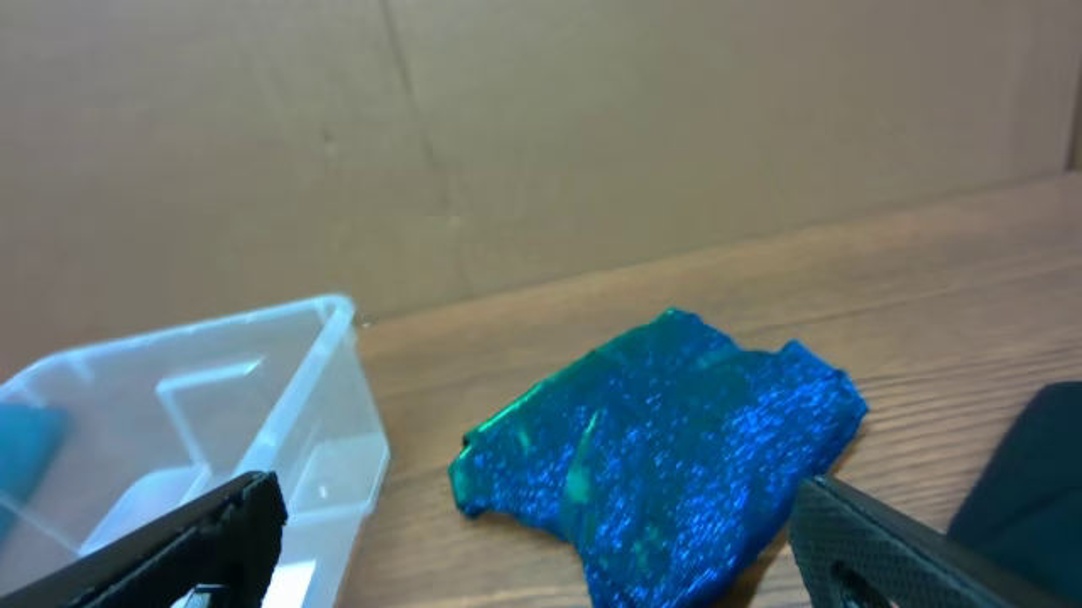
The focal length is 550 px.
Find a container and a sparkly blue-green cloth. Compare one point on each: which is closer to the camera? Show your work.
Container: at (205, 406), depth ≈ 44.0 cm
Sparkly blue-green cloth: at (677, 441), depth ≈ 32.3 cm
Comparison: 32.3 < 44.0
Closer: sparkly blue-green cloth
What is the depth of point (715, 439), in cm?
31.5
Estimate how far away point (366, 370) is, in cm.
57.1
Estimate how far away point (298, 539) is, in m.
0.36
